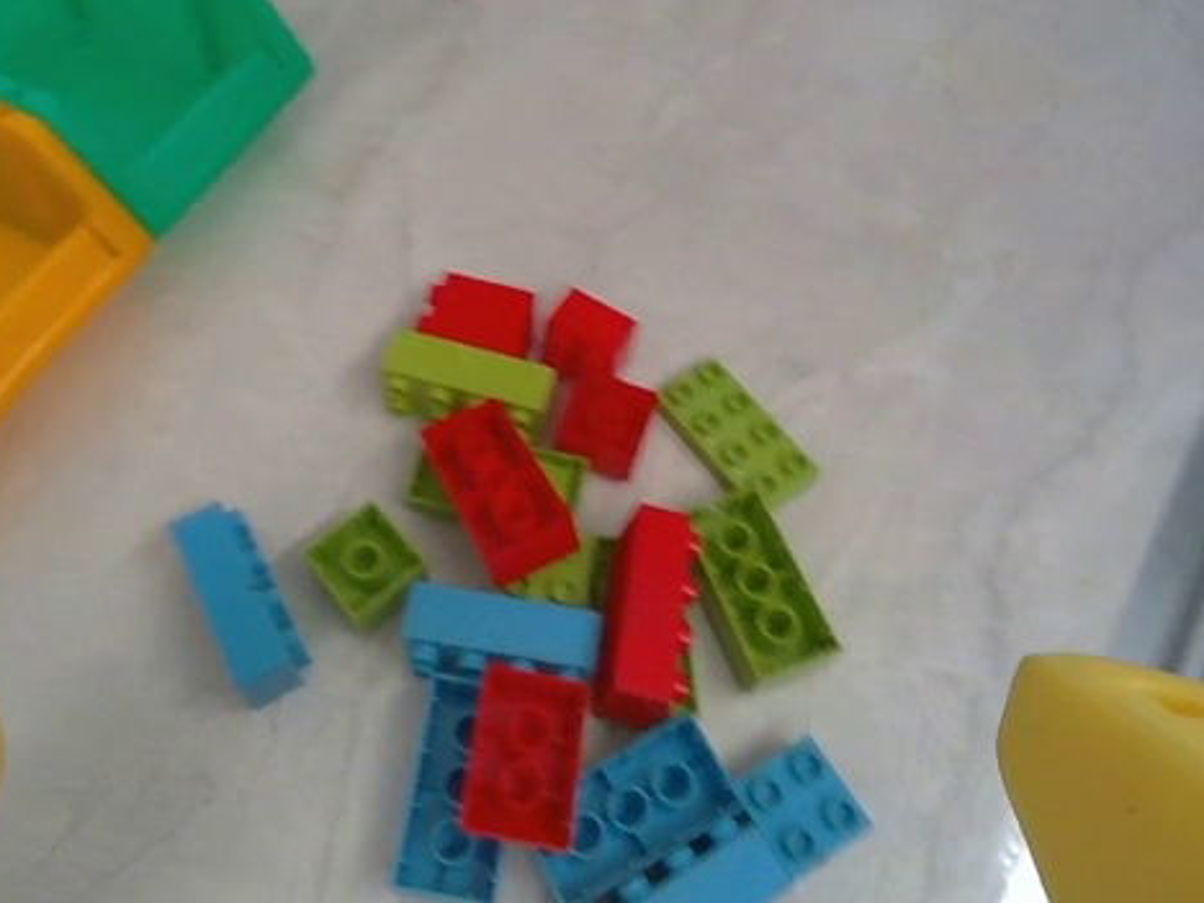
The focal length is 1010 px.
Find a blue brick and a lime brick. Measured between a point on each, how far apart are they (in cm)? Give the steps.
Blue brick: pixel (798, 803), depth ≈ 31.0 cm
Lime brick: pixel (364, 559), depth ≈ 35.6 cm
Gap in the image plane ≈ 15.4 cm
Depth gap = 35.6 − 31.0 = 4.6 cm
Distance = √(gap in the image plane² + depth gap²) = √(15.4² + 4.6²) = 16.1 cm
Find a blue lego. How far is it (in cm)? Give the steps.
Location: (266, 654)
Edges: (200, 509), (282, 692)
Apparent size = √((282 − 200)² + (692 − 509)²) = 201 px
Actual size ≈ 6.8 cm
Depth = focal length × actual size ÷ apparent size = 1010 × 6.8 ÷ 201 = 34.2 cm
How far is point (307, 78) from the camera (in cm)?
47.6
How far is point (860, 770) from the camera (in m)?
0.333
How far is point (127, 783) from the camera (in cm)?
32.9
